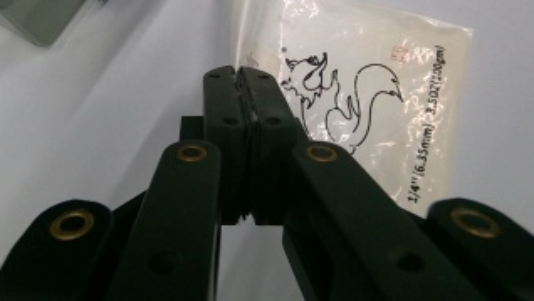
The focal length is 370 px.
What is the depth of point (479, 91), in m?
0.123
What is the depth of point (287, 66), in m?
0.110
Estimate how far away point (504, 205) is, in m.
0.113
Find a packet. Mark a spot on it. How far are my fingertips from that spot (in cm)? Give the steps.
Where the fingertips would meet: at (245, 105), depth ≈ 11.2 cm
Packet: at (365, 61), depth ≈ 12.2 cm
Forward = object depth − fingertip depth = 12.2 − 11.2 = 1.0 cm
Right of the fingertips ≈ 4.1 cm
Down from the fingertips ≈ -1.5 cm
Total distance = √(forward² + right² + down²) = √(1.0² + 4.1² + (-1.5)²) = 4.5 cm
